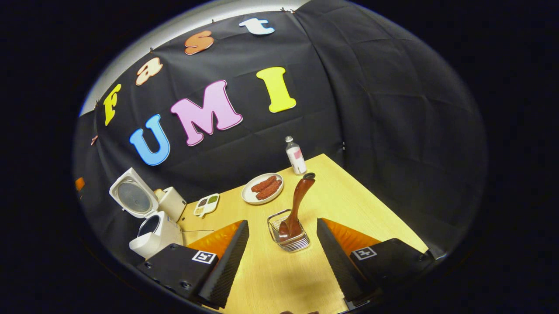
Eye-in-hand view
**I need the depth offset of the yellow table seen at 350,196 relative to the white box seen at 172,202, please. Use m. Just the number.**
-0.196

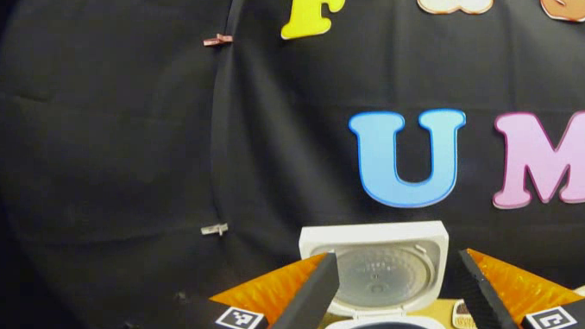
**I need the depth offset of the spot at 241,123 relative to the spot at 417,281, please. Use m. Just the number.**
0.529

